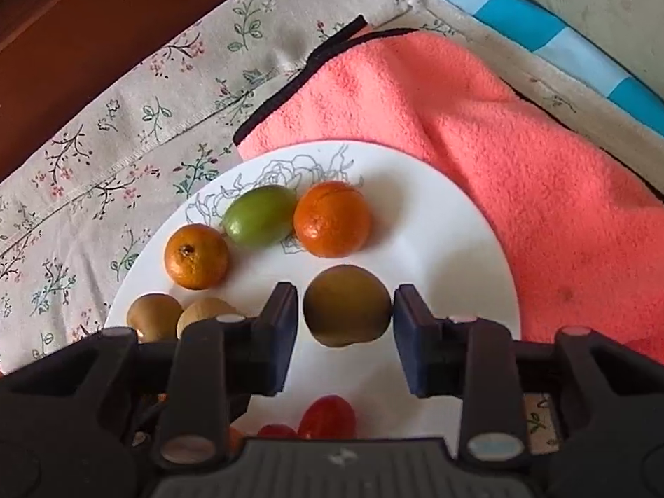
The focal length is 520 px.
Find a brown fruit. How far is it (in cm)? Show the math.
Position in the image: (347, 307)
Opposite edges: (339, 265), (354, 344)
Apparent size = √((354 − 339)² + (344 − 265)²) = 80 px
True size ≈ 2.2 cm
Depth = focal length × true size / apparent size = 520 × 2.2 / 80 = 14.3 cm
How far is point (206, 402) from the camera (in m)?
0.07
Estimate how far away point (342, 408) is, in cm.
17.0
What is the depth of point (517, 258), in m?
0.18
